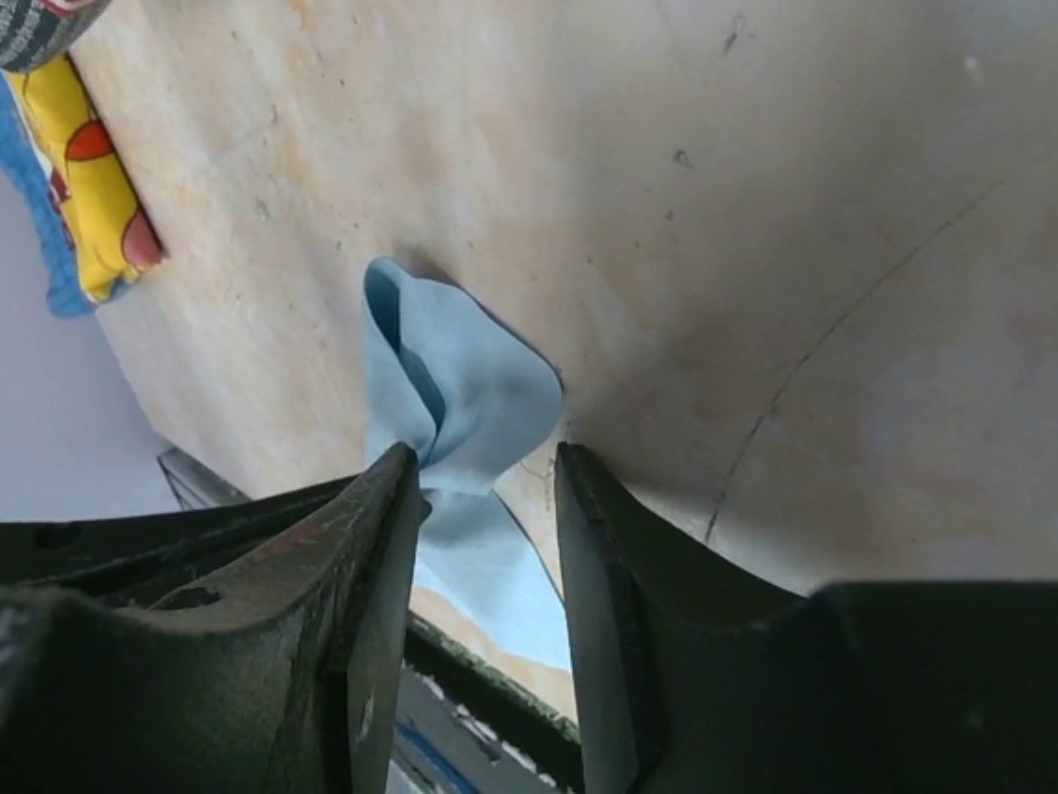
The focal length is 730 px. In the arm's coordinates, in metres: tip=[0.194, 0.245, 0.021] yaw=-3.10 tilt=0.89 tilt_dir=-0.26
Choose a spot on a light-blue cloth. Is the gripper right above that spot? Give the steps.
Light-blue cloth: pixel (458, 388)
Spot straight below the gripper: (524, 435)
Error right in the picture ≈ -0.021 m
Error up in the picture ≈ 0.000 m
Picture right, in the arm's axes = (cos(yaw), sin(yaw)) = (cos(-3.10), sin(-3.10)) = (-0.999, -0.042)
Picture up, in the arm's axes = (-sin(yaw), cos(yaw)) = (0.042, -0.999)
Move = error right * picture right + error up * picture up = -0.021 * (-0.999, -0.042) + 0.000 * (0.042, -0.999) = (0.021, 0.001) m
New position = tip + move = (0.194, 0.245) + (0.021, 0.001) = (0.215, 0.246) m
Length of the move = sqrt(0.021^2 + 0.001^2) = 0.021 m
Lined up (within 0.02 m)? 0.021 >= 0.02, so no
